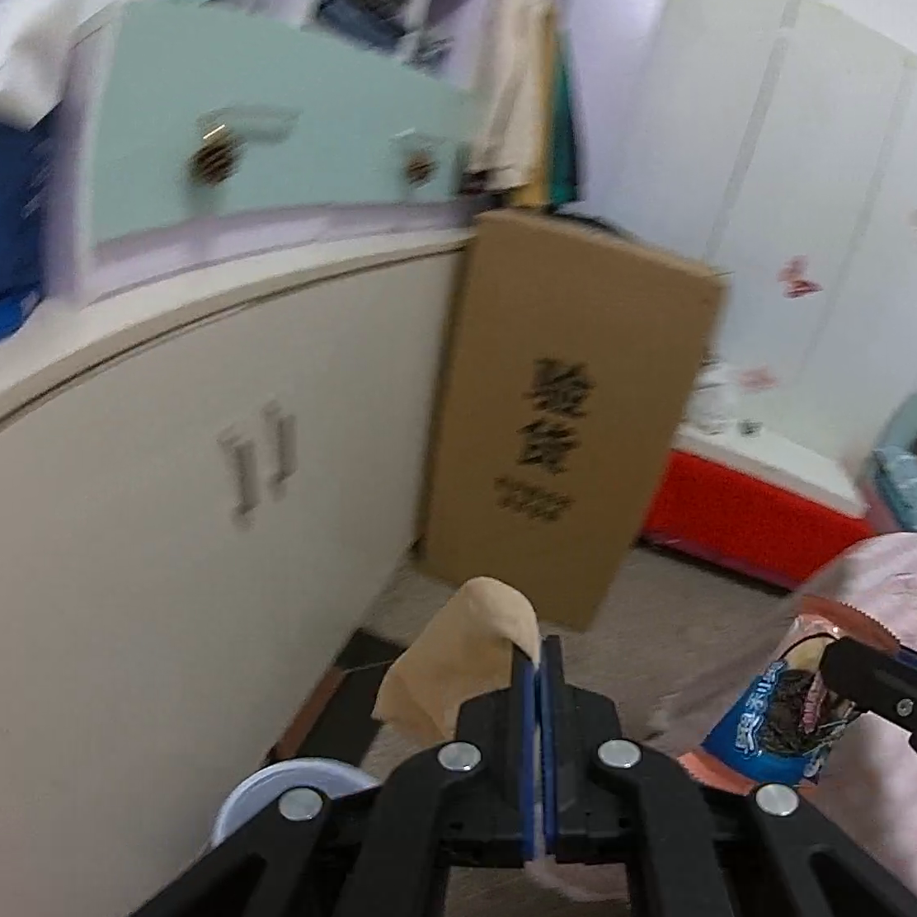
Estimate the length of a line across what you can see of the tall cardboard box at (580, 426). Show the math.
Actual size ~ 42.8 cm
Endpoints: (444, 380), (666, 456)
Size in pixels = sqrt((666 - 444)**2 + (456 - 380)**2) = 235 px
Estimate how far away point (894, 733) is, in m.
0.210
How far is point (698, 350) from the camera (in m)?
0.764
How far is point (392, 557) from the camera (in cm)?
105.3
